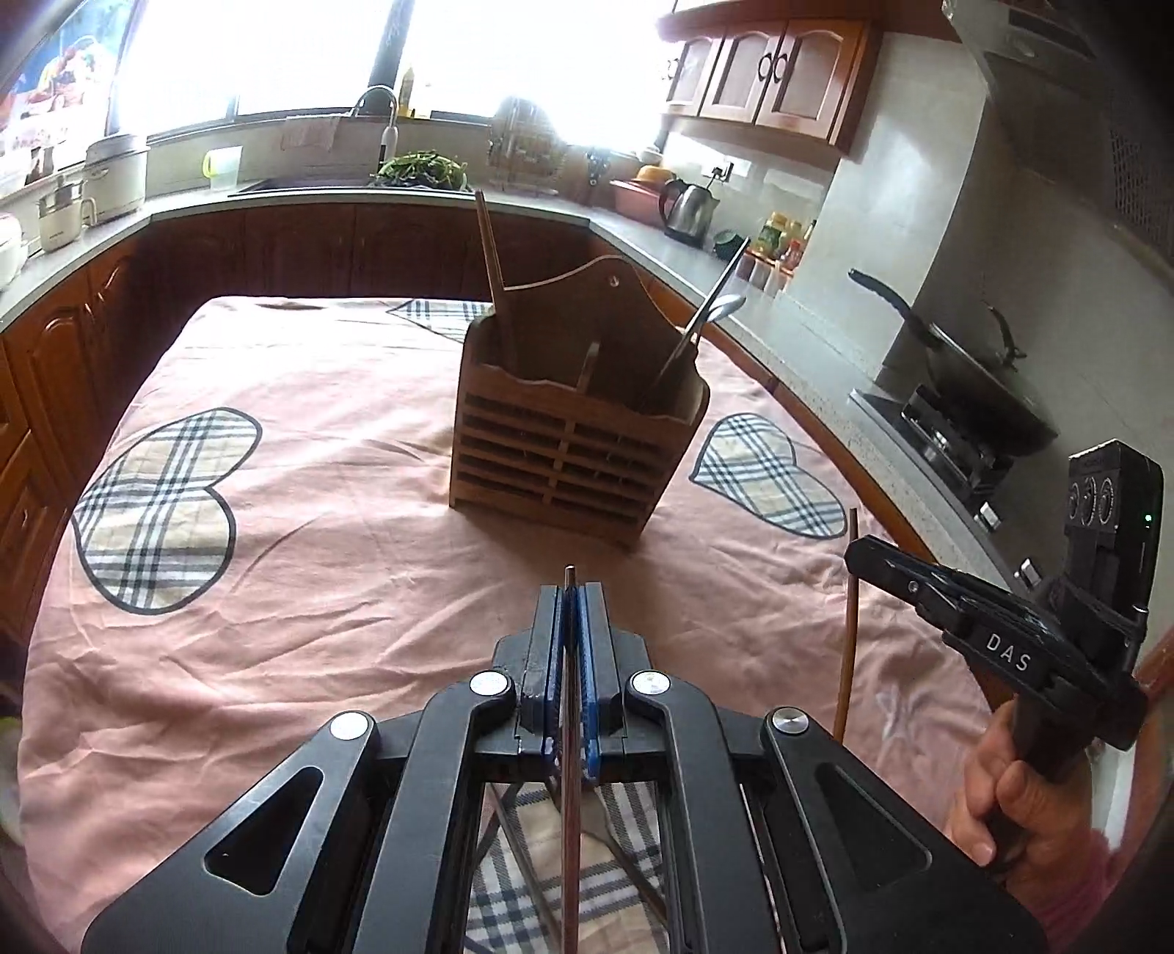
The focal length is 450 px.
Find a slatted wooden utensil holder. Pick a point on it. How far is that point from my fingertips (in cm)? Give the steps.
Where the fingertips would meet: pixel (564, 599), depth ≈ 13.1 cm
Slatted wooden utensil holder: pixel (552, 445), depth ≈ 28.5 cm
Ahead = object depth − fingertip depth = 28.5 − 13.1 = 15.4 cm
Right of the fingertips ≈ -0.8 cm
Down from the fingertips ≈ -5.7 cm
Total distance = √(ahead² + right² + down²) = √(15.4² + (-0.8)² + (-5.7)²) = 16.4 cm
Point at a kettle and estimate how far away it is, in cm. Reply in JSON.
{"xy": [690, 216], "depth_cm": 134.1}
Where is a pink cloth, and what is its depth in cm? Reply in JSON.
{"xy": [356, 594], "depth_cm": 24.7}
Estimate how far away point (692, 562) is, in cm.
34.2
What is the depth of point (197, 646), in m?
0.181
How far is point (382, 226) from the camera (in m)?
1.094
